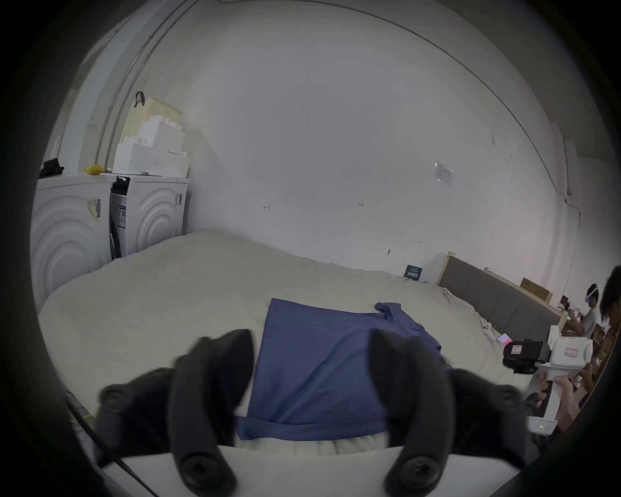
> If I'm looking through this camera, how far away is the spot at x=329, y=263? Reply in plain English.
I'd say 49.0 inches.
> how far away is the spot at x=218, y=103 from the camera in this shot
Reply in plain English.
Depth: 39.9 inches.
> Which is more close to camera, the spot at x=216, y=124 or the spot at x=346, y=387? Reply in plain English.
The spot at x=346, y=387 is the nearer one.
